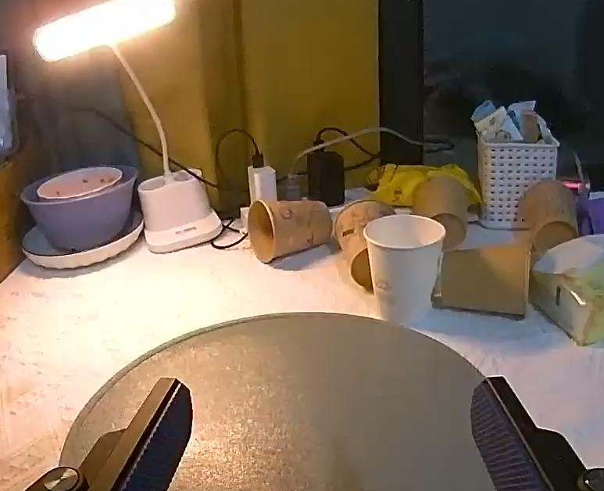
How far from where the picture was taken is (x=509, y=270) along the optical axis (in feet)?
1.254

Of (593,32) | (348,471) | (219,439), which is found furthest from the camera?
(593,32)

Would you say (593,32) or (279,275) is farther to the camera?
(593,32)

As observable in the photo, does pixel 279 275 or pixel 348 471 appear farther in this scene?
pixel 279 275

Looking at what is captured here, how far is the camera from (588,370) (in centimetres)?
32.4

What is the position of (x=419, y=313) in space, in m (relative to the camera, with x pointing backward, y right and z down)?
(-0.415, 0.103, 0.060)

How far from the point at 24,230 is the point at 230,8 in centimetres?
40.5

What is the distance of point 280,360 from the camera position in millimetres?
383

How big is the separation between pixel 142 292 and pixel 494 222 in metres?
0.435

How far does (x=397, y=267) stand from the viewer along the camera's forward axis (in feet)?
1.289

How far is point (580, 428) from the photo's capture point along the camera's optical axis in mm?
274

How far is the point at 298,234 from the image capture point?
1.776ft

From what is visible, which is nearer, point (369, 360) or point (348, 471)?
point (348, 471)

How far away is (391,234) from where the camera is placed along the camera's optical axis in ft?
1.397

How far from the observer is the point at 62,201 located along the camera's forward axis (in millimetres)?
527

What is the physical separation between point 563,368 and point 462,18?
53.2cm

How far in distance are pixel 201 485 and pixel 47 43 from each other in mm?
438

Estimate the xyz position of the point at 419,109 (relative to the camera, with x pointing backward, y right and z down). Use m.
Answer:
(-0.668, 0.170, -0.198)

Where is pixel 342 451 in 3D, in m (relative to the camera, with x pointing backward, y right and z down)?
(-0.288, 0.025, 0.131)

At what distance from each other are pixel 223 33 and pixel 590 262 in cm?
49.9

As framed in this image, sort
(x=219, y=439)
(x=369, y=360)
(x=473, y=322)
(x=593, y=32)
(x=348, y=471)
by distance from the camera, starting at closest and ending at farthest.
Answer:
(x=348, y=471) < (x=219, y=439) < (x=369, y=360) < (x=473, y=322) < (x=593, y=32)

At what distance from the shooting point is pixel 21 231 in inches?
22.96

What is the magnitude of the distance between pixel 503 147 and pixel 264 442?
43.9 cm
